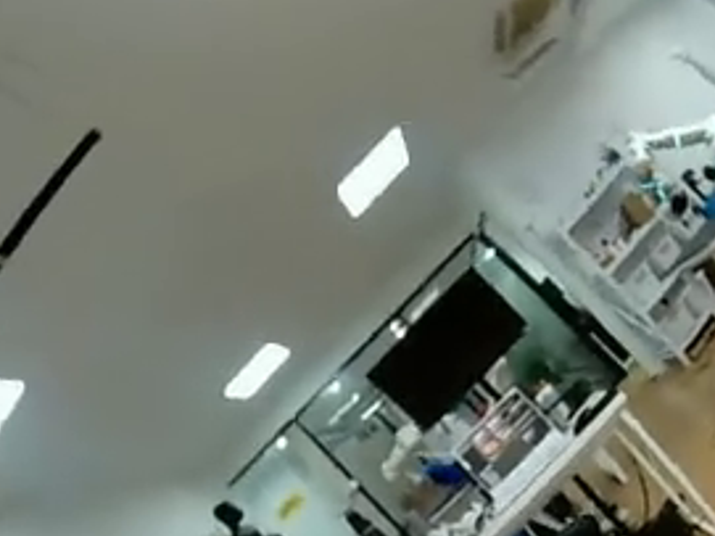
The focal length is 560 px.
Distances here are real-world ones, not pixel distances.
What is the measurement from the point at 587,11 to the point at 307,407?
15.132 ft

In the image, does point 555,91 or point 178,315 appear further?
point 555,91

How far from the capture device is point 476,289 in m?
2.177

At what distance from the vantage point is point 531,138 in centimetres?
481.4

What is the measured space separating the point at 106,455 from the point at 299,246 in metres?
2.079

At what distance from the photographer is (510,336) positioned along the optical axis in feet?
7.185

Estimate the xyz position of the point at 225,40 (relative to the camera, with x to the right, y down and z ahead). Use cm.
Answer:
(-48.6, -91.1, 202.3)

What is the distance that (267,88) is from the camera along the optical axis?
2421 millimetres

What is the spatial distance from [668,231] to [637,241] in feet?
1.183

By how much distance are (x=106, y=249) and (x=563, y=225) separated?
11.381 ft

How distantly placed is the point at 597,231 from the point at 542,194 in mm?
593

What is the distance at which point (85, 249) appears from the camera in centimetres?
220.6

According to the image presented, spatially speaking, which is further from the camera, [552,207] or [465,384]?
[552,207]

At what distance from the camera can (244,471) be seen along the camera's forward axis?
17.910 ft

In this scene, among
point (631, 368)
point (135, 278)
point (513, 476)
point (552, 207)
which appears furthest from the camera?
point (631, 368)

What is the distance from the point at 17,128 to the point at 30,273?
717mm

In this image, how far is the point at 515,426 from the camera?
6.566 feet

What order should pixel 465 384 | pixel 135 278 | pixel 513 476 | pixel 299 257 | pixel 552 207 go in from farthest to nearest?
1. pixel 552 207
2. pixel 299 257
3. pixel 135 278
4. pixel 465 384
5. pixel 513 476

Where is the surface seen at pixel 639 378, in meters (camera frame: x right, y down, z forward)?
(2.787, 0.949, 4.897)

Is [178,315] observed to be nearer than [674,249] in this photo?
Yes

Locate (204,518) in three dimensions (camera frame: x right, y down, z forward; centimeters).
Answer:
(-154.7, 250.1, 506.5)

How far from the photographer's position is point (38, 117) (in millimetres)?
1582

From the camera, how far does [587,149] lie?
4650mm
